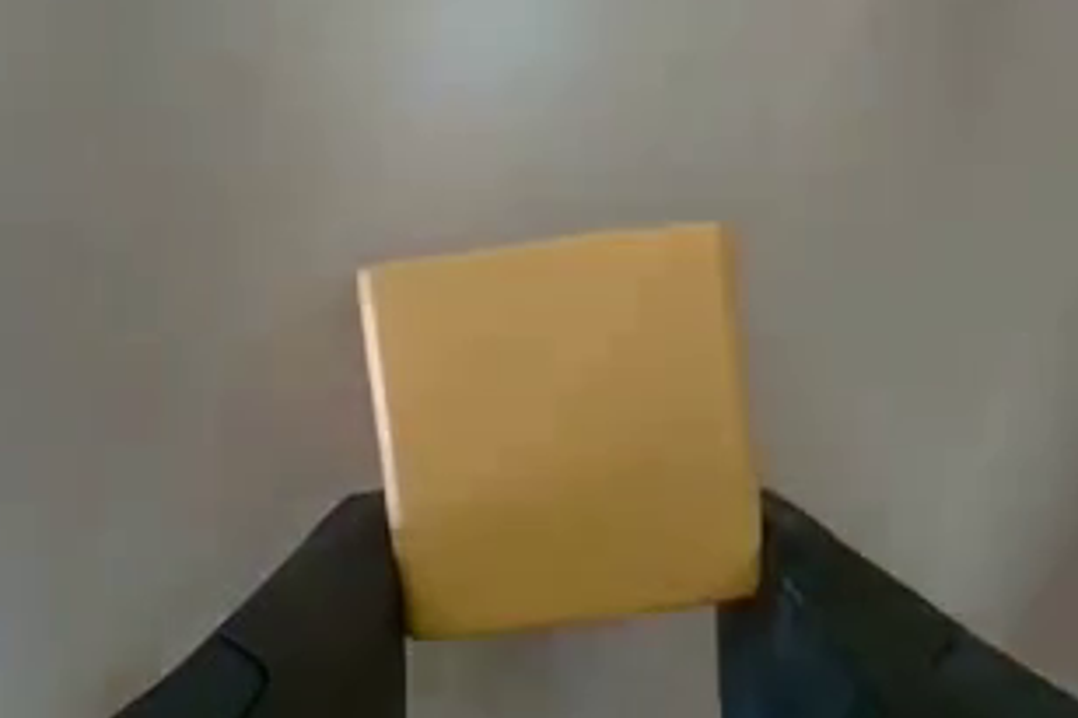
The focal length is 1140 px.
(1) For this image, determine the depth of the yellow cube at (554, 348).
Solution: 3.5 in
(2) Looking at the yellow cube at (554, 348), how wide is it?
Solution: 1.1 in
